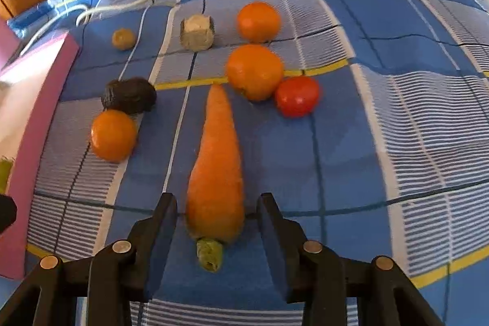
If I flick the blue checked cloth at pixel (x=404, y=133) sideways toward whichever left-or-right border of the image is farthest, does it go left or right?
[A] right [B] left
[B] left
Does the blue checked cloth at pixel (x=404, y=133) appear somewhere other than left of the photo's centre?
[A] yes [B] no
[A] yes
